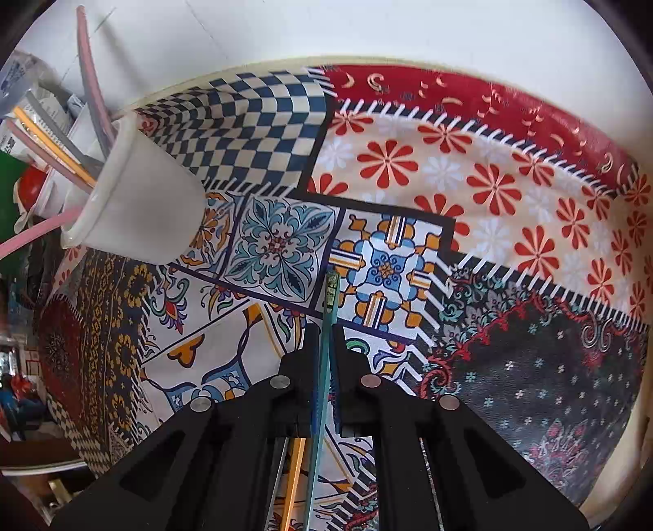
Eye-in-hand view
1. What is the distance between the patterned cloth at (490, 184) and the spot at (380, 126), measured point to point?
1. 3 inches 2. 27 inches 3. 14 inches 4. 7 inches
1.
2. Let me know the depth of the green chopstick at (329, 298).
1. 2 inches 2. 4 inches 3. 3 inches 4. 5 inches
4.
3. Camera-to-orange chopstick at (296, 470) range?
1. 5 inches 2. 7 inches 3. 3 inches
1.
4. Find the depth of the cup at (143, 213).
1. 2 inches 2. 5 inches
2.
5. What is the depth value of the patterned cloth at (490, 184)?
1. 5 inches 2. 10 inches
1.
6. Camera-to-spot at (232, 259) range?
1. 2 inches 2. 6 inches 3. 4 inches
2.
